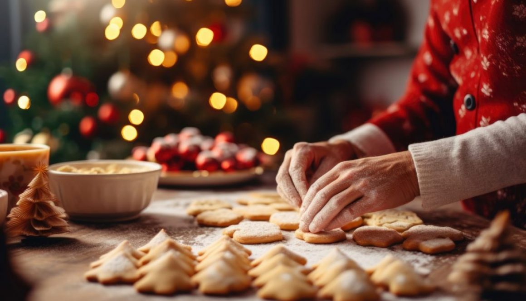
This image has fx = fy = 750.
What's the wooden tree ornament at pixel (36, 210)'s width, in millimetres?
91 mm.
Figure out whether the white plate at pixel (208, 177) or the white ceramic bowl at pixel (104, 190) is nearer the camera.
The white ceramic bowl.
